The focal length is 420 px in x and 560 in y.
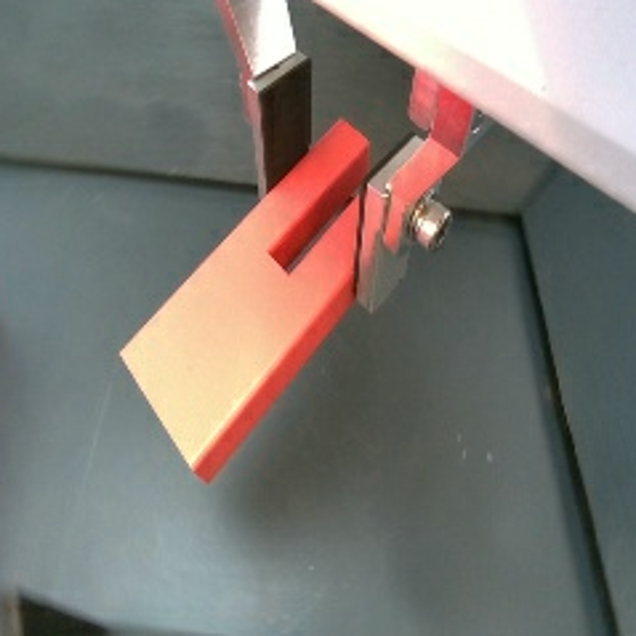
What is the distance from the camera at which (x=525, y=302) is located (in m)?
0.267

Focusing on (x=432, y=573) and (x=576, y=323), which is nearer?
(x=432, y=573)

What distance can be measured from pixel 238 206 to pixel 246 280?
0.552 ft

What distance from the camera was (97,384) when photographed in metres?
0.226

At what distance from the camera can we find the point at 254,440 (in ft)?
0.715

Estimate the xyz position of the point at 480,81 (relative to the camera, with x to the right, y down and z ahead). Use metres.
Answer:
(0.027, -0.030, 0.069)

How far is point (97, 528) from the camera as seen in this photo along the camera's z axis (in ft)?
0.638

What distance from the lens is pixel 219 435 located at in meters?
0.115

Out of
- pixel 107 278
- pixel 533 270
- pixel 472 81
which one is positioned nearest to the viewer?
pixel 472 81

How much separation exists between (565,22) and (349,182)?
9.7 centimetres

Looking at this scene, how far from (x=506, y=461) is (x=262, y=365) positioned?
160 millimetres

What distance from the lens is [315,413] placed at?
22.6cm

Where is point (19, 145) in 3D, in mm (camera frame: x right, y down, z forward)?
(-212, -92, 287)

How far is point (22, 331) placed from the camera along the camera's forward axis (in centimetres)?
23.7

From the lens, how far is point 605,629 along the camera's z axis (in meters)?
0.190

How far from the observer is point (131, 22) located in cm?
26.9

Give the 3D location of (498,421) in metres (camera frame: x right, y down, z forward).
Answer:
(0.100, 0.043, 0.231)

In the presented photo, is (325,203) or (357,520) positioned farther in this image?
(357,520)

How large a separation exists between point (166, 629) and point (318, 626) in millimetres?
66

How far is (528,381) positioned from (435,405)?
58mm

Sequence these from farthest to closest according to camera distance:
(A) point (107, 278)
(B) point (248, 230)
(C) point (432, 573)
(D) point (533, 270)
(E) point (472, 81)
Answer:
1. (D) point (533, 270)
2. (A) point (107, 278)
3. (C) point (432, 573)
4. (B) point (248, 230)
5. (E) point (472, 81)

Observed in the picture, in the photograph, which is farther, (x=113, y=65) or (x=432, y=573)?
(x=113, y=65)

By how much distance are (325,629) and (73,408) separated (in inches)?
6.10
